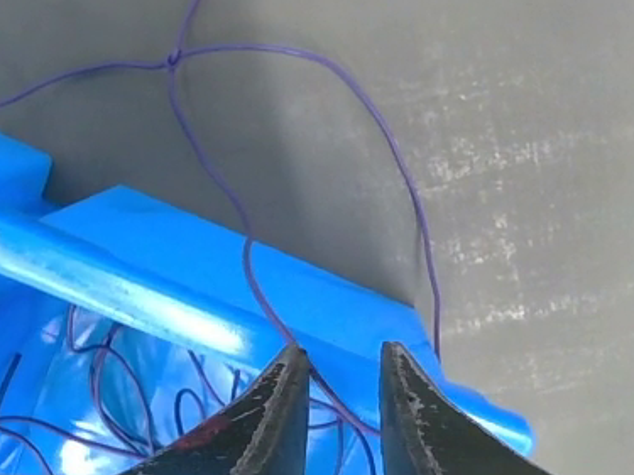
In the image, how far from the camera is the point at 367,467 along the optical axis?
27.4 centimetres

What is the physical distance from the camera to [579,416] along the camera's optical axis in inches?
10.74

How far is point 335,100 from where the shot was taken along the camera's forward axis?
0.811ft

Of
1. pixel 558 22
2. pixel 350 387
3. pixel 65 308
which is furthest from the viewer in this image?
pixel 65 308

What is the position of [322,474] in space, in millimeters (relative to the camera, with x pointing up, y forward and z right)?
(-100, 276, 2)

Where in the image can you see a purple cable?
(171, 58)

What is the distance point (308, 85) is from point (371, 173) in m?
0.040

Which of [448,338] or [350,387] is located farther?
[448,338]

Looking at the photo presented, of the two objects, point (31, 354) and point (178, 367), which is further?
point (178, 367)

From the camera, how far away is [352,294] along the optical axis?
0.767 ft

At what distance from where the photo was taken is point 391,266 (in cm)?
26.1

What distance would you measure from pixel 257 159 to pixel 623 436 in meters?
0.194

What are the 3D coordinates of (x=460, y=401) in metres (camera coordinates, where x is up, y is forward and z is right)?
(-0.041, 0.160, 0.036)

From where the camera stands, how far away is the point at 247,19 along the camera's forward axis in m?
0.242

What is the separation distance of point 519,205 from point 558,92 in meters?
0.044

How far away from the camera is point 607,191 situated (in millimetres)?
250

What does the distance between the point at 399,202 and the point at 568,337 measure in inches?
3.56

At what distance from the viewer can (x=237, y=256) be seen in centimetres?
22.1
